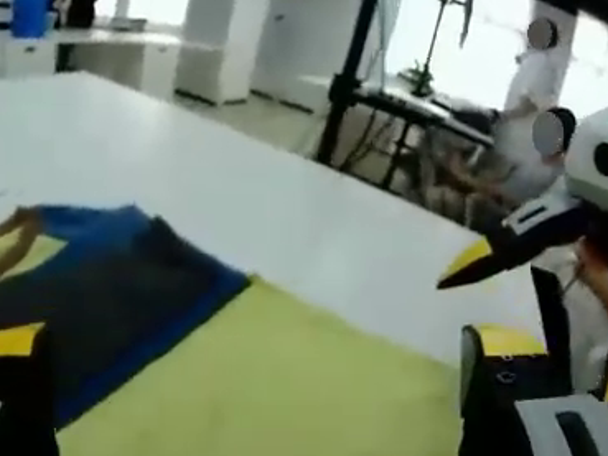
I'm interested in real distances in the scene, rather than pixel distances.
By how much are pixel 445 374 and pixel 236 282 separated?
0.621 feet

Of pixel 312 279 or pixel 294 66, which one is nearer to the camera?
pixel 312 279

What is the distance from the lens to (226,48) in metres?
3.481

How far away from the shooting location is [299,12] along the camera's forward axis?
13.099 ft

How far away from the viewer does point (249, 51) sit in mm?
3860

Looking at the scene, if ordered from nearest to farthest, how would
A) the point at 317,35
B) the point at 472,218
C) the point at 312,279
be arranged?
the point at 312,279 < the point at 472,218 < the point at 317,35

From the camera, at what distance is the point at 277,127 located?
3.584m

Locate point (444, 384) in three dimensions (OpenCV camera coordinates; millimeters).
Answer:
(113, 125, 241)

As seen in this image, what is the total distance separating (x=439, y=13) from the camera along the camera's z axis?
1322 mm

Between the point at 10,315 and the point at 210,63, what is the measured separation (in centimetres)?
397.6

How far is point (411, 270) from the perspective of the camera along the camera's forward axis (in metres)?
0.378

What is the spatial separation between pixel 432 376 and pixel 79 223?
32.9cm

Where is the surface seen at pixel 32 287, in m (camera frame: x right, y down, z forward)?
(-0.191, 0.050, 0.193)

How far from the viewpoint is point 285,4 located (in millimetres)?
3999

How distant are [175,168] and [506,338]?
0.424 metres

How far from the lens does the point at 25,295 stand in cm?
18.5

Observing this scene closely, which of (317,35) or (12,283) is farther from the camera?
(317,35)

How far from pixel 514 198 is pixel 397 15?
337.7 cm

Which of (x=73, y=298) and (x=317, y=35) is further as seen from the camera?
(x=317, y=35)

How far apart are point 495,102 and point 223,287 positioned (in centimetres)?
435.3

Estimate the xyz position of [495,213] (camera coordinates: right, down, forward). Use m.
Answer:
(0.831, -0.039, 1.351)

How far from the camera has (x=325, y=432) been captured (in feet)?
0.618

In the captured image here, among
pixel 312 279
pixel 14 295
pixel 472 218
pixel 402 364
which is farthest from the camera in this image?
pixel 472 218
